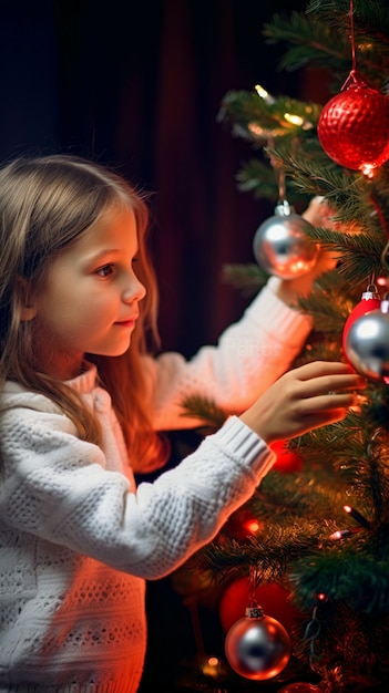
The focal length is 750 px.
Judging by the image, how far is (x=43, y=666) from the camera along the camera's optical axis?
37.9 inches

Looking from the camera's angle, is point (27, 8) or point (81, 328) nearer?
point (81, 328)

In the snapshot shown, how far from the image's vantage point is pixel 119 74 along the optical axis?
4.76 ft

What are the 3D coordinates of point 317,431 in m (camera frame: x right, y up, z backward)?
(0.15, -0.10, -0.90)

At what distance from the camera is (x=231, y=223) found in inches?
61.3

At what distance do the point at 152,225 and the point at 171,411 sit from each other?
400 mm

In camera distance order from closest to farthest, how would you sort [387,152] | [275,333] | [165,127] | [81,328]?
1. [387,152]
2. [81,328]
3. [275,333]
4. [165,127]

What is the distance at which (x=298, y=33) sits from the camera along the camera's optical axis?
103 centimetres

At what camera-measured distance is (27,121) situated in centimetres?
135

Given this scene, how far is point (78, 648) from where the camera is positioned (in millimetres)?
976

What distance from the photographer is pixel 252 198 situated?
159 cm

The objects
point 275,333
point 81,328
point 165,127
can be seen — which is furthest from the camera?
point 165,127

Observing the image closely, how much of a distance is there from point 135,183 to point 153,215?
0.18 m

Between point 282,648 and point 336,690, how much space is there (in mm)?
84

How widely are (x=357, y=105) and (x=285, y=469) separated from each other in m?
0.52

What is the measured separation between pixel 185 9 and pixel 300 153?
62cm

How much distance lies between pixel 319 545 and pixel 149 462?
20.7 inches

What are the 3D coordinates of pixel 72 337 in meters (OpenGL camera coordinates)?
(-0.17, 0.01, -1.04)

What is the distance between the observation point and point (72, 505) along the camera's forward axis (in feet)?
2.91

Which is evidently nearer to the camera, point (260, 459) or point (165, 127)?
point (260, 459)

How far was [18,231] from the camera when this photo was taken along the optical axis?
1.05 m

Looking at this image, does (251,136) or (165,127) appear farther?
(165,127)

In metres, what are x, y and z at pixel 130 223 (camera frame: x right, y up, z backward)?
(-0.09, 0.18, -1.07)
